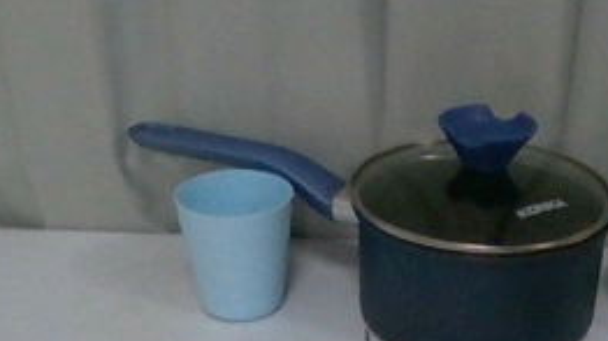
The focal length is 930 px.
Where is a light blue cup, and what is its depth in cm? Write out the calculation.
Pixel: (230, 293)
Edge pixels: (234, 170), (234, 321)
Span in pixels = 321 − 170 = 151 px
Real span ≈ 10.5 cm
Depth = focal length × real span / span in pixels = 930 × 10.5 / 151 = 64.7 cm
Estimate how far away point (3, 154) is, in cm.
68.8
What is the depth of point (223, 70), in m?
0.63
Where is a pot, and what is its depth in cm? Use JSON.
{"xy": [446, 207], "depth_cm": 56.6}
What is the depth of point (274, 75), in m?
0.64
